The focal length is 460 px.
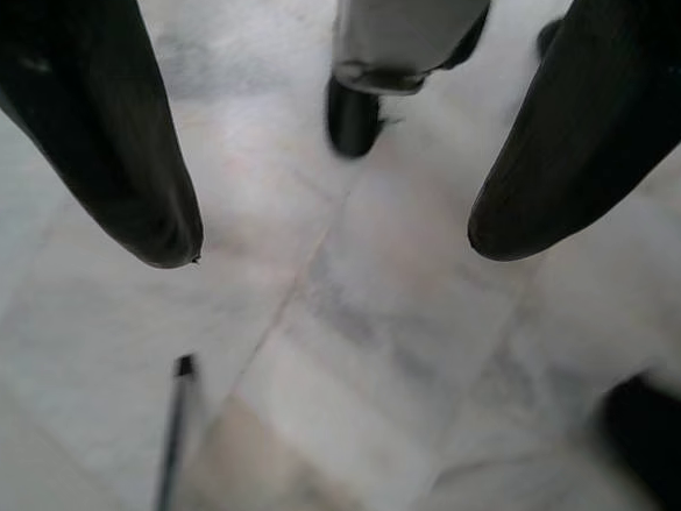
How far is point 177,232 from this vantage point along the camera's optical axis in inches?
3.32

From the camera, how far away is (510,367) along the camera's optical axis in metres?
0.62

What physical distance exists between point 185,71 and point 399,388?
0.51 m

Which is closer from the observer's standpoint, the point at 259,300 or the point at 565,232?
the point at 565,232

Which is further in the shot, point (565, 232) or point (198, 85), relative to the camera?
point (198, 85)

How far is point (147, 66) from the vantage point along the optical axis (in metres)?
0.07

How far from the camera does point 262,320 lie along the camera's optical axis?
61.5cm

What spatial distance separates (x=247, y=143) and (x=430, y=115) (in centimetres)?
24.1

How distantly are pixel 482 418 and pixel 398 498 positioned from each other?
6.20 inches

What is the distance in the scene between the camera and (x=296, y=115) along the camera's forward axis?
613mm

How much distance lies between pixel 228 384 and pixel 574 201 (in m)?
0.60

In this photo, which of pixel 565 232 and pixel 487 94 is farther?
pixel 487 94

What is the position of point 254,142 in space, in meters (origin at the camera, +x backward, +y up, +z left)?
(-0.612, 0.148, 0.113)

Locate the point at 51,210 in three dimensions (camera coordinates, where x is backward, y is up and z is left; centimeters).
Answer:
(-61.9, 6.1, 39.0)

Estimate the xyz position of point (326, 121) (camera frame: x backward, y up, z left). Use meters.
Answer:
(-0.611, 0.174, 0.019)

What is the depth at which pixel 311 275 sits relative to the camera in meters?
0.62

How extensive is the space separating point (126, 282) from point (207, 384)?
17.5 cm

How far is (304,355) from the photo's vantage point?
616mm

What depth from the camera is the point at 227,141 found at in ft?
2.01

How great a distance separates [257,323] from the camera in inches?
24.22

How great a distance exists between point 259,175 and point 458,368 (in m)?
0.37
